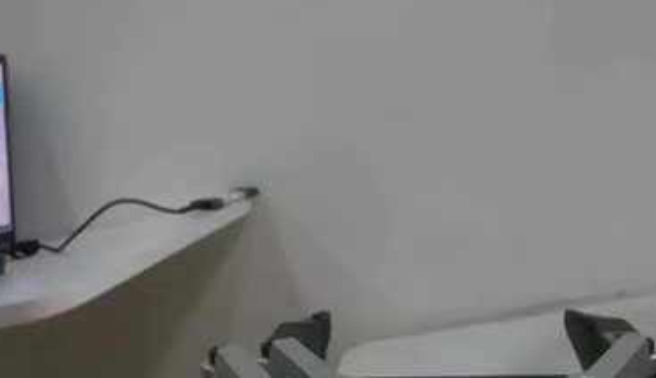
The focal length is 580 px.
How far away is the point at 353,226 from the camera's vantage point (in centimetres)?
72.6

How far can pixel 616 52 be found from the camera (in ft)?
1.948

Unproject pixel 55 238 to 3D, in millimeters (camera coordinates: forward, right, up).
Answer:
(843, -360, -66)

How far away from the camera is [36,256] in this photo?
2.237 feet

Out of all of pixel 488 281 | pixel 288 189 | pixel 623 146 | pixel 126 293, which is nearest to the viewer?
pixel 623 146

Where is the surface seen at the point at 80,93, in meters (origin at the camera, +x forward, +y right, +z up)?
(0.804, -0.314, 0.124)

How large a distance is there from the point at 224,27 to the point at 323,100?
14.9cm

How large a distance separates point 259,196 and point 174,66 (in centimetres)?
19.1

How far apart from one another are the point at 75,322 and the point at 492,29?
0.684 metres

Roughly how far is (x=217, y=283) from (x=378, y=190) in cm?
25.4

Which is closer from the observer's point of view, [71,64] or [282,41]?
[282,41]

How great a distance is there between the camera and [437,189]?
685 mm

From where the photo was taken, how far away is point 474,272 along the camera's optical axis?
692 millimetres

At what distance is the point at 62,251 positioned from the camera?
0.675m

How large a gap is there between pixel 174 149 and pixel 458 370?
1.460 feet

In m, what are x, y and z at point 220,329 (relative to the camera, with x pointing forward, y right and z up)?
(0.809, -0.140, -0.187)

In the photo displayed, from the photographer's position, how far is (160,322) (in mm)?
832

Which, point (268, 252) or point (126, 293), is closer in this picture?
point (268, 252)

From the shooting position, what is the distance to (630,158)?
61.1cm

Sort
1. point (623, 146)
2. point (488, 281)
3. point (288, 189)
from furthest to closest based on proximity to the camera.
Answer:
point (288, 189)
point (488, 281)
point (623, 146)

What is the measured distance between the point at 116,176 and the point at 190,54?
0.195 m

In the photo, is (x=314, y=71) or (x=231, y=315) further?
(x=231, y=315)

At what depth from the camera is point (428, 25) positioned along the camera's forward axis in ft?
2.137
